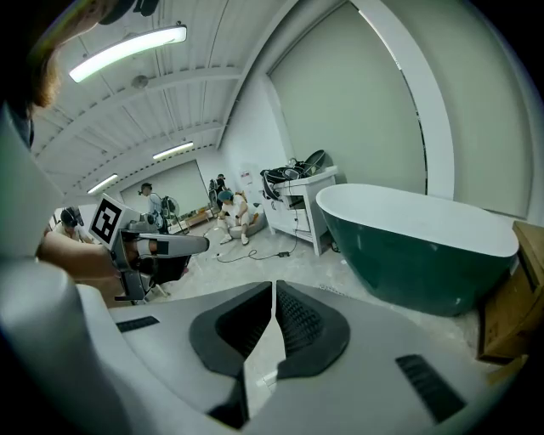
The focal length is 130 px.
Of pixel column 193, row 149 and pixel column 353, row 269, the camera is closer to pixel column 353, row 269.
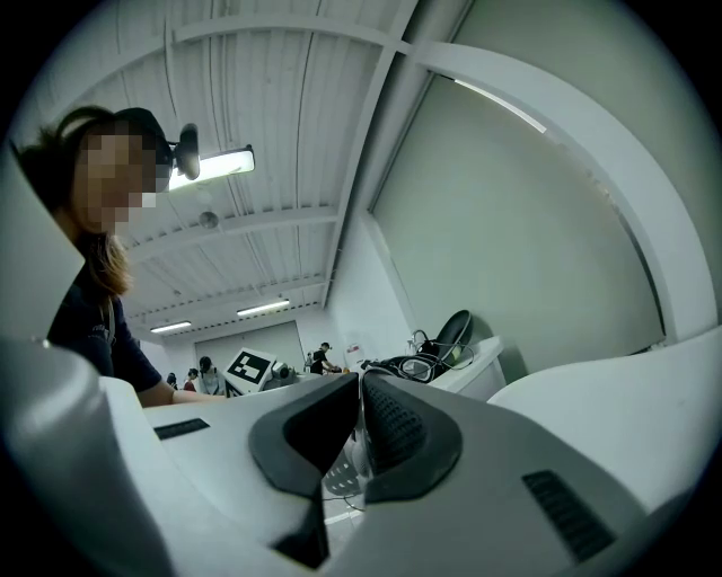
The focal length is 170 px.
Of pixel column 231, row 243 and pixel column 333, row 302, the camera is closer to pixel column 231, row 243.
